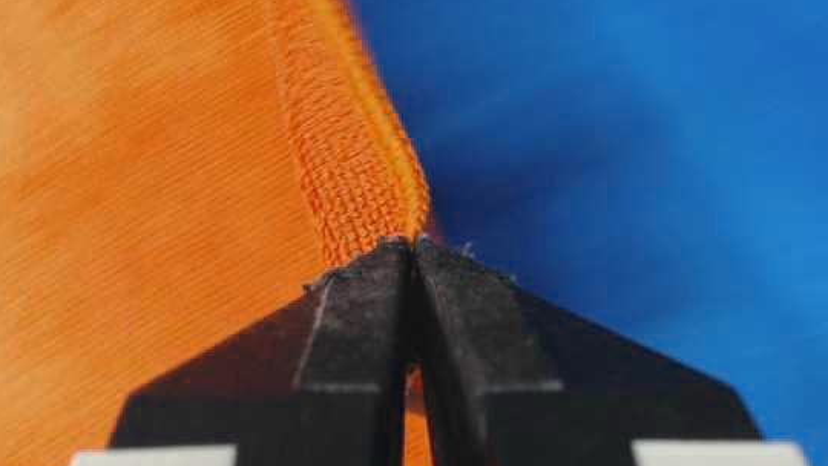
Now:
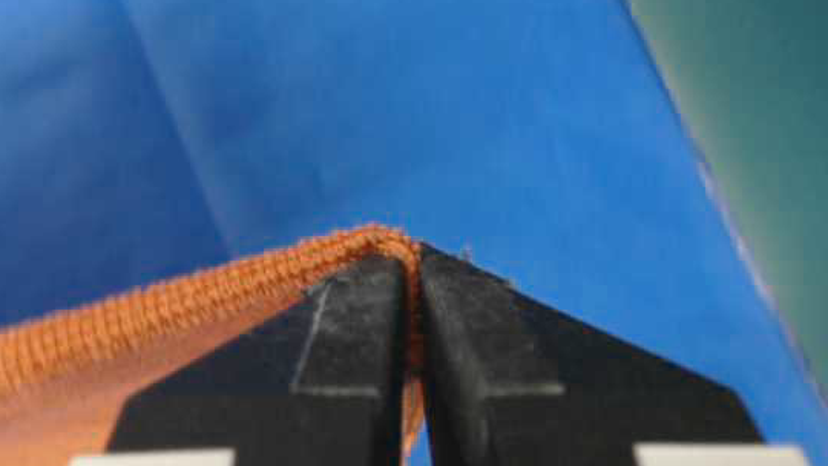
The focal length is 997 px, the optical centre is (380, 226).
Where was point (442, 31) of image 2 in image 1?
out of view
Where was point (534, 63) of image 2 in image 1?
out of view
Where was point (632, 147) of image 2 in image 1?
out of view
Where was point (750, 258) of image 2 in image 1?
out of view
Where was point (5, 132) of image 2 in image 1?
out of view
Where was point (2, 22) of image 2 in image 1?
out of view
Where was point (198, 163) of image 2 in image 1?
out of view
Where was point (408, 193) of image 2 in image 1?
out of view
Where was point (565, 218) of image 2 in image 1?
out of view
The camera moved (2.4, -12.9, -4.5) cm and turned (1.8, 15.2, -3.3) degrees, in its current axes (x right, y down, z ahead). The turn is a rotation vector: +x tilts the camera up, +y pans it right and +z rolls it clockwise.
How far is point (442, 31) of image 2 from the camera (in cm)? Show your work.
In image 1: out of view, so can't triangulate
Depth: about 35.5 cm
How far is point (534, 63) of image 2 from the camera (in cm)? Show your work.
In image 1: out of view, so can't triangulate
Depth: about 35.6 cm
